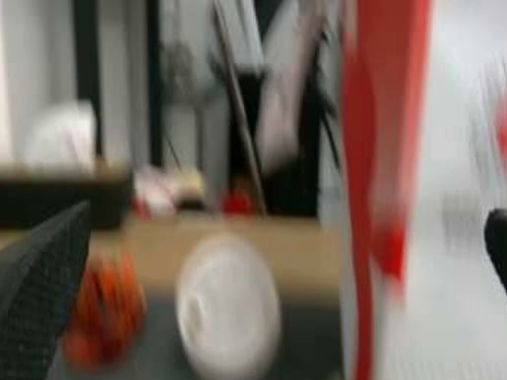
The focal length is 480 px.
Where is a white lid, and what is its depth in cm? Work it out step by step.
Location: (225, 293)
Edges: (176, 312), (280, 312)
Apparent size = 280 - 176 = 104 px
Physical size ~ 9.0 cm
Distance from the camera = focal length * physical size / apparent size = 480 * 9.0 / 104 = 41.5 cm
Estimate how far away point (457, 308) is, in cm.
22.4
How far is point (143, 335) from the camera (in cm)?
48.3
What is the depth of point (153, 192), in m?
1.301
